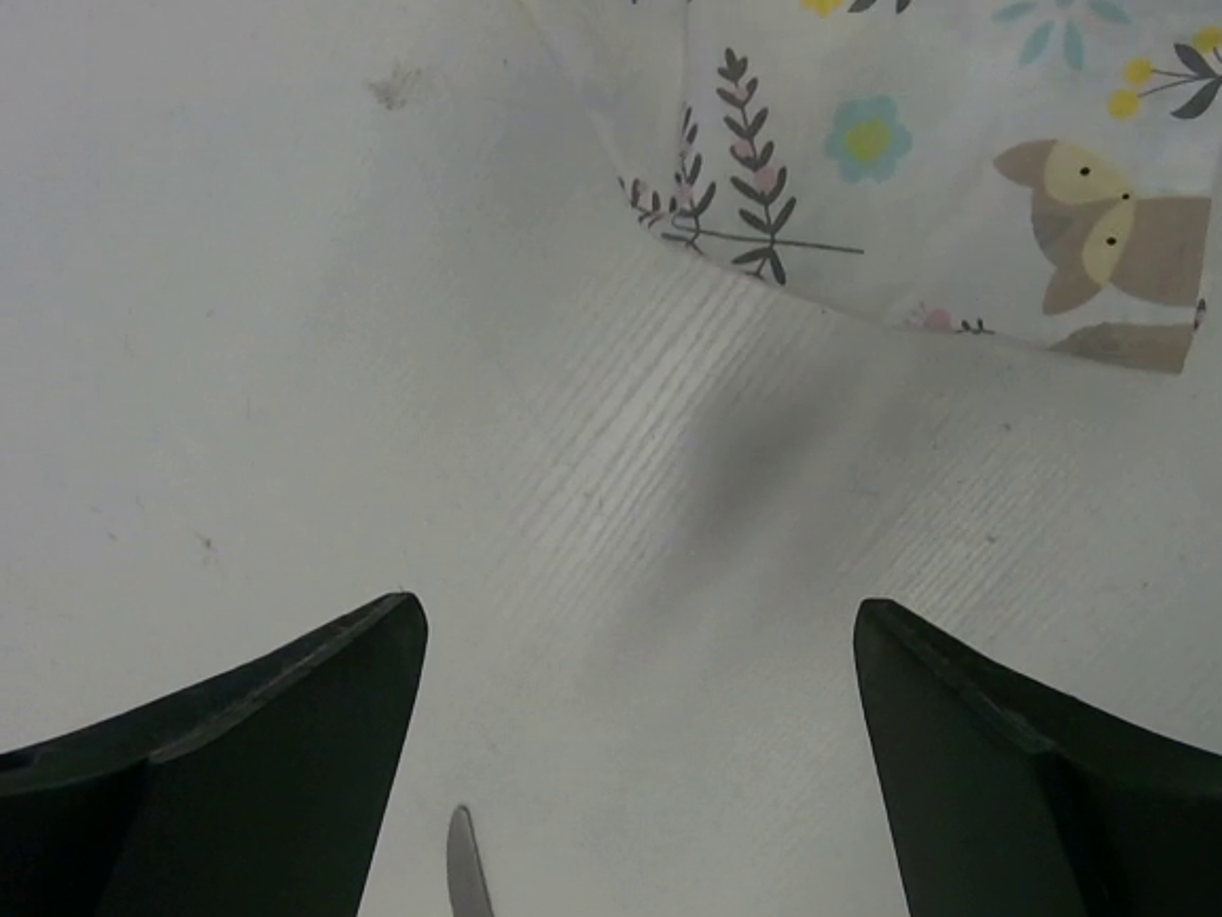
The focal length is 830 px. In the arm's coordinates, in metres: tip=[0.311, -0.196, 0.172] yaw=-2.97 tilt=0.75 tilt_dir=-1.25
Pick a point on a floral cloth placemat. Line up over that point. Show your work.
Floral cloth placemat: pixel (943, 164)
Spot straight below the gripper: (712, 503)
Offset right in the image ≈ 0.075 m
Offset up in the image ≈ 0.114 m
Image right, in the arm's axes = (cos(yaw), sin(yaw)) = (cos(-2.97), sin(-2.97)) = (-0.985, -0.171)
Image up, in the arm's axes = (-sin(yaw), cos(yaw)) = (0.171, -0.985)
Move = offset right × image right + offset up × image up = 0.075 × (-0.985, -0.171) + 0.114 × (0.171, -0.985) = (-0.054, -0.125) m
New position = tip + move = (0.311, -0.196) + (-0.054, -0.125) = (0.257, -0.321) m
Length of the move = √((-0.054)² + (-0.125)²) = 0.136 m
Lined up before the move (within 0.02 m)? 0.136 ≥ 0.02, so no
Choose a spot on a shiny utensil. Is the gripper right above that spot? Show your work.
Shiny utensil: pixel (469, 890)
Spot straight below the gripper: (712, 503)
Offset right in the image ≈ -0.103 m
Offset up in the image ≈ -0.170 m
Image right, in the arm's axes = (cos(yaw), sin(yaw)) = (cos(-2.97), sin(-2.97)) = (-0.985, -0.171)
Image up, in the arm's axes = (-sin(yaw), cos(yaw)) = (0.171, -0.985)
Move = offset right × image right + offset up × image up = -0.103 × (-0.985, -0.171) + (-0.170) × (0.171, -0.985) = (0.072, 0.185) m
New position = tip + move = (0.311, -0.196) + (0.072, 0.185) = (0.383, -0.011) m
Length of the move = √(0.072² + 0.185²) = 0.199 m
Lined up (within 0.02 m)? 0.199 ≥ 0.02, so no
